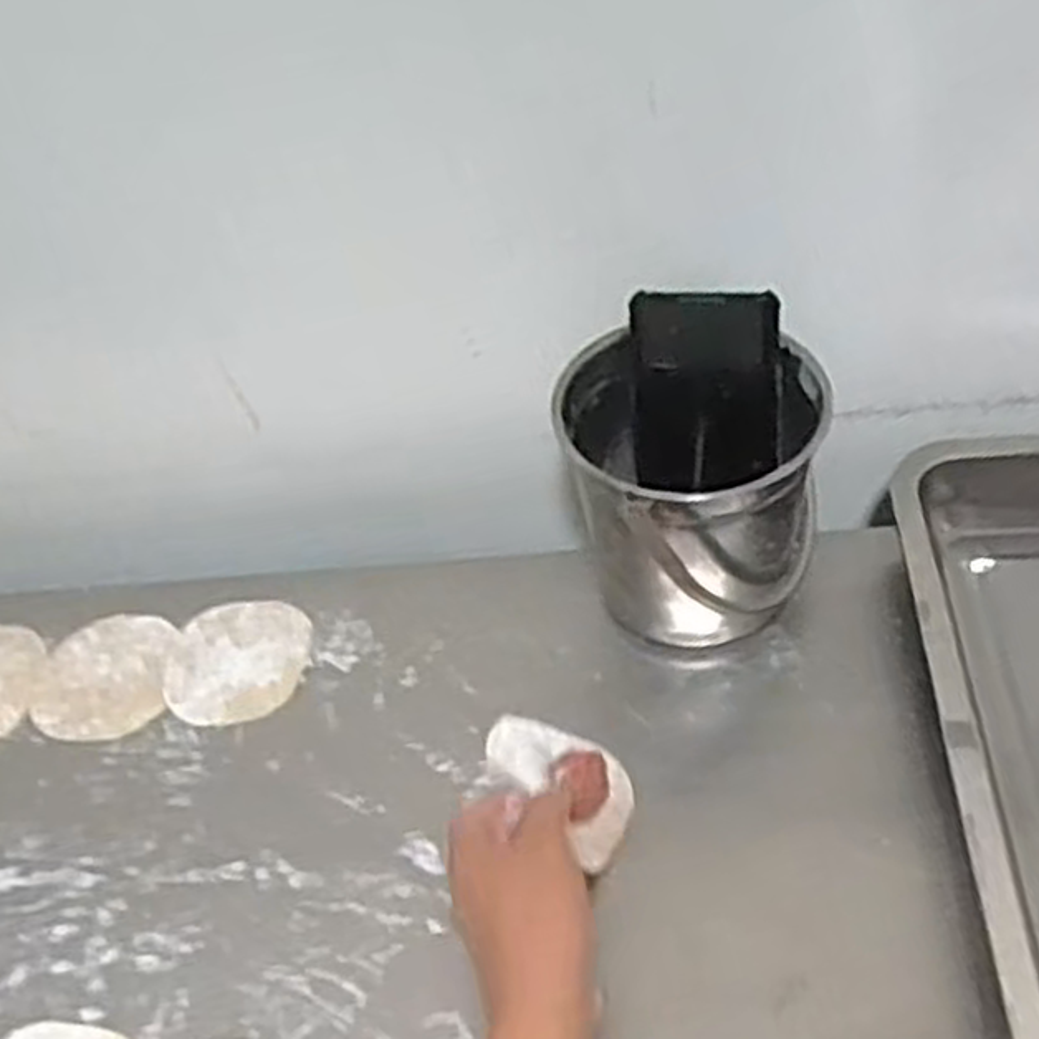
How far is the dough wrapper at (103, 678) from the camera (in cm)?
69.1
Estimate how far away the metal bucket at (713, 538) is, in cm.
65.6
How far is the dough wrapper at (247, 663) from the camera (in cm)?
69.3
